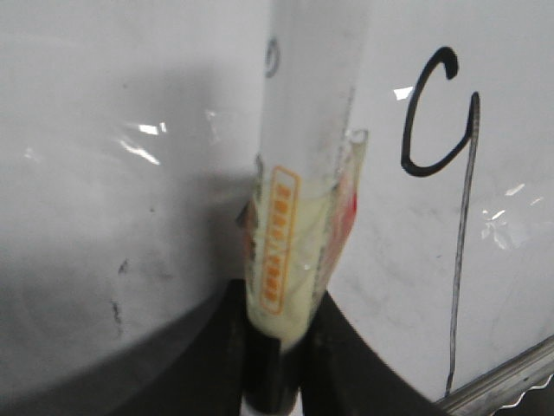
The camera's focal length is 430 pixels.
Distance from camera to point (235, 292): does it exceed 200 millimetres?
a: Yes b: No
b
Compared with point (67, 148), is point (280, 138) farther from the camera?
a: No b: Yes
b
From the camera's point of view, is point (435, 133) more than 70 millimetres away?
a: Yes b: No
a
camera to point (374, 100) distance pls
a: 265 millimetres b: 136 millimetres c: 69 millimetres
b
